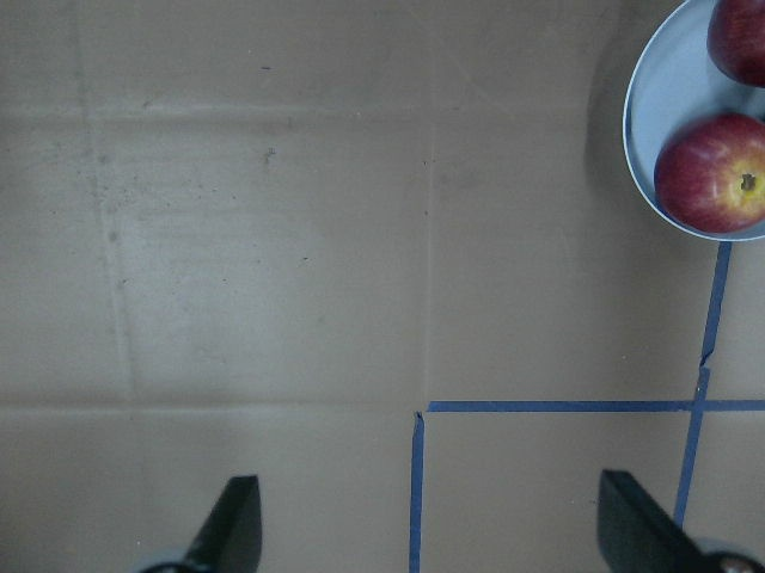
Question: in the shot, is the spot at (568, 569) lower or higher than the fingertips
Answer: lower

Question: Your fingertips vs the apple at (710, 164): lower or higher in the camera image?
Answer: lower

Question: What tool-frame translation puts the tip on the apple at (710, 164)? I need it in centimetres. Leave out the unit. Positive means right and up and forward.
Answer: (19.3, 11.8, 19.9)

